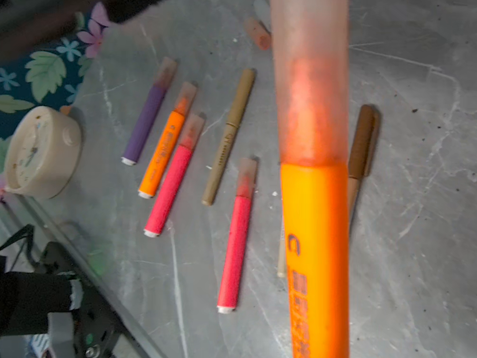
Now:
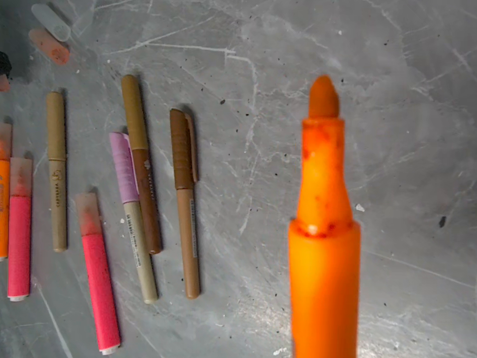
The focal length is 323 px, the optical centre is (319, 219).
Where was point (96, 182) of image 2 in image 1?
[260, 153]
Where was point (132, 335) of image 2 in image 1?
[249, 303]
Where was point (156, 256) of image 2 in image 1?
hidden
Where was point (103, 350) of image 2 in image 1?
[217, 308]
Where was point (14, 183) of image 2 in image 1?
[184, 135]
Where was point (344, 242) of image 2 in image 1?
moved
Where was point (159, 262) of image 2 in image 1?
hidden
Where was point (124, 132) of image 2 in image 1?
hidden
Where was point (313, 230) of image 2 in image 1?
moved
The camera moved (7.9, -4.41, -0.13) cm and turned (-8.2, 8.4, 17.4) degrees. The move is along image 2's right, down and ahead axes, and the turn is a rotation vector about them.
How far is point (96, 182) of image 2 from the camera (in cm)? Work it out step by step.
In image 1: (260, 153)
Lens distortion: small
Corrected for the turn = (260, 153) rotated by (8.2, -8.4, -17.4) degrees = (181, 130)
Parallax in x = 181 - 96 = 85 px
Pixels from centre = 181 - 319 = -138 px
Depth = (focal length * move right - pixels from centre * move ahead) / parallax = (323 * 7.9 - (-138) * (-0.13)) / 85 = (2551.7 - 17.94) / 85 = 2533.76 / 85 = 29.8 cm
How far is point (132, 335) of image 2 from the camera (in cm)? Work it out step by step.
In image 1: (249, 303)
Lens distortion: small, but non-square pixels can throw off triangulation
Depth by eye: about 28.0 cm
